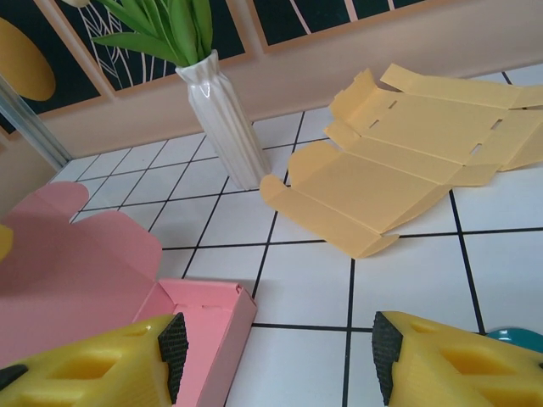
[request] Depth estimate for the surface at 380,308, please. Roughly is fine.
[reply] 29cm
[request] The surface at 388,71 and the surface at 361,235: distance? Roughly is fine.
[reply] 31cm
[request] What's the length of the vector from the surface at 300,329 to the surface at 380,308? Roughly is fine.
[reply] 7cm
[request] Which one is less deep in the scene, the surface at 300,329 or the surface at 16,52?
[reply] the surface at 300,329
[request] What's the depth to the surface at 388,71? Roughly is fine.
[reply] 51cm
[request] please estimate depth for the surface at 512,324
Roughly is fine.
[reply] 25cm
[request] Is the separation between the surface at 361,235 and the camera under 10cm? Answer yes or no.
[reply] no
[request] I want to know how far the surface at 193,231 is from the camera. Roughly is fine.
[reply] 46cm
